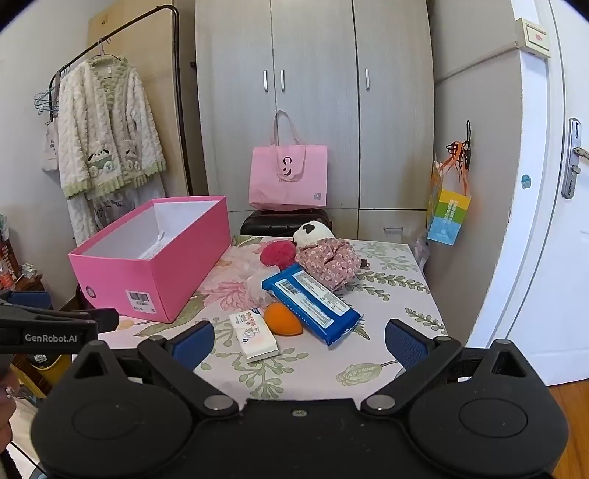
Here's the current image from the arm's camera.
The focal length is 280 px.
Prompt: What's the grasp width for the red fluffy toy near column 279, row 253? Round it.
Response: 6 cm

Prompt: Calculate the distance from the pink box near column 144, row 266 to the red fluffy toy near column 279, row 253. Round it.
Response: 21 cm

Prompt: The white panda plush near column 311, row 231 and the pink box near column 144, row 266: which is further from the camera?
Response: the white panda plush

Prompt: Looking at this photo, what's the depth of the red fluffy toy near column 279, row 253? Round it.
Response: 45 cm

